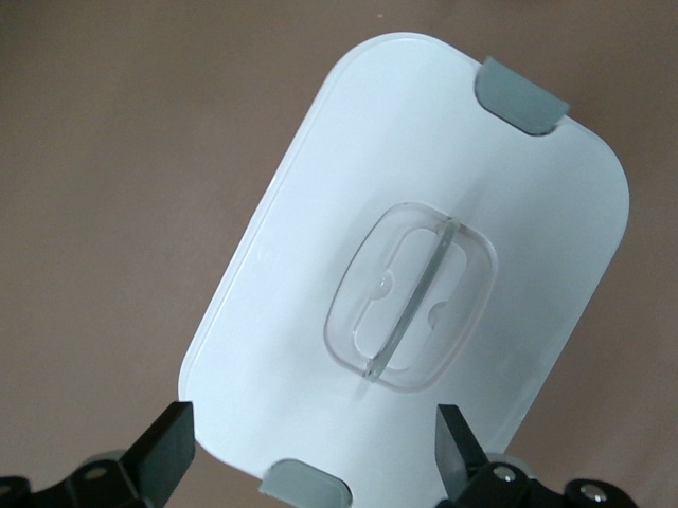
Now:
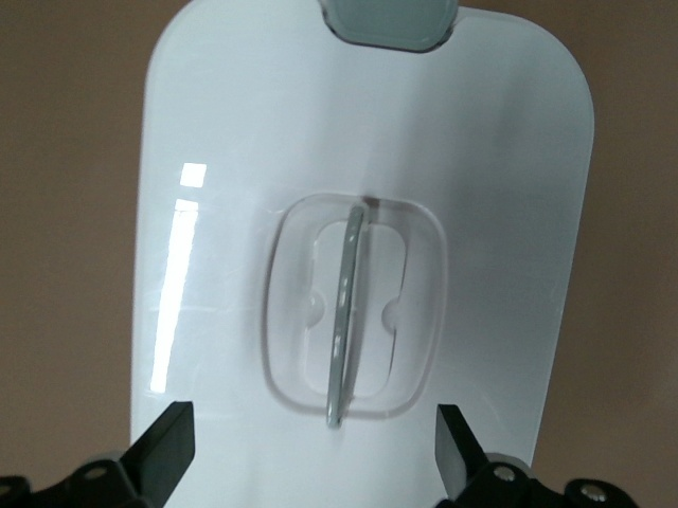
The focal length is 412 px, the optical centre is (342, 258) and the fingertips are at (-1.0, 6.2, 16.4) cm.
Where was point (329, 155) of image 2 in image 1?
[439, 179]
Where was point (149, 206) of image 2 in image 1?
[292, 168]
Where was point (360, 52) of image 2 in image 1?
[489, 117]
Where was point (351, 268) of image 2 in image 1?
[425, 266]
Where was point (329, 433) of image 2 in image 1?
[355, 389]
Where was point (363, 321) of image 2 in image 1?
[414, 311]
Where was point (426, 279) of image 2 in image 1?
[470, 297]
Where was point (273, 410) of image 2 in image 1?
[319, 354]
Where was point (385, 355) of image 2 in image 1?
[419, 342]
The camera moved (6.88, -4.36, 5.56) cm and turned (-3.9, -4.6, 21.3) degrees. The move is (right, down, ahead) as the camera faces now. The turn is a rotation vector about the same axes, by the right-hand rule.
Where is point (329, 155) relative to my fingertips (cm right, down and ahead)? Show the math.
In image 1: (439, 179)
Lens distortion: small
Without the rotation = (439, 179) rotated by (3.9, 4.6, -21.3) degrees = (434, 111)
Disparity in x = 434 − 329 = 105 px
Pixels from centre = 434 − 342 = 92 px
Depth = (focal length × move right − pixels from centre × move ahead) / disparity = (412 × 6.88 − 92 × 5.56) / 105 = (2834.56 − 511.52) / 105 = 2323.04 / 105 = 22.1 cm
Right of the camera = (x − centre x) × depth / focal length = (329 − 342) × 22.1 / 412 = -0.7 cm
Down from the camera = (y − centre y) × depth / focal length = (155 − 258) × 22.1 / 412 = -5.5 cm
From the fingertips = (right, down, depth) − fingertips = (-0.7, -5.5, 22.1) − (-1.0, 6.2, 16.4) = (0.3, -11.7, 5.7) cm
Would closing now pinch that exact spot? no
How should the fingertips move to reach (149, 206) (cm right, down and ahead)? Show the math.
In image 1: (292, 168)
Lens distortion: small
Without the rotation = (292, 168) rotated by (3.9, 4.6, -21.3) degrees = (290, 158)
Disparity in x = 290 − 149 = 141 px
Pixels from centre = 290 − 342 = -52 px
Depth = (focal length × move right − pixels from centre × move ahead) / disparity = (412 × 6.88 − (-52) × 5.56) / 141 = (2834.56 − (-289.12)) / 141 = 3123.68 / 141 = 22.2 cm
Right of the camera = (x − centre x) × depth / focal length = (149 − 342) × 22.2 / 412 = -10.4 cm
Down from the camera = (y − centre y) × depth / focal length = (206 − 258) × 22.2 / 412 = -2.8 cm
From the fingertips = (right, down, depth) − fingertips = (-10.4, -2.8, 22.2) − (-1.0, 6.2, 16.4) = (-9.4, -9.0, 5.8) cm
Would closing now pinch that exact spot? no
